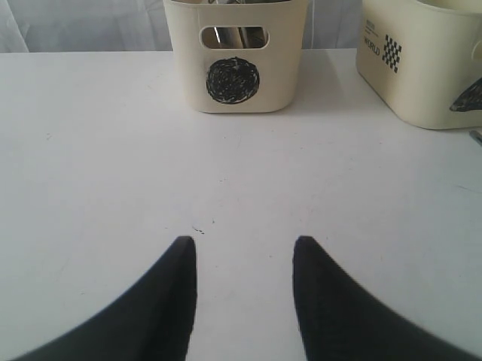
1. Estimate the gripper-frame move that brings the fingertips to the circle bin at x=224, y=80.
0.021 metres left, 0.007 metres up, 0.365 metres forward
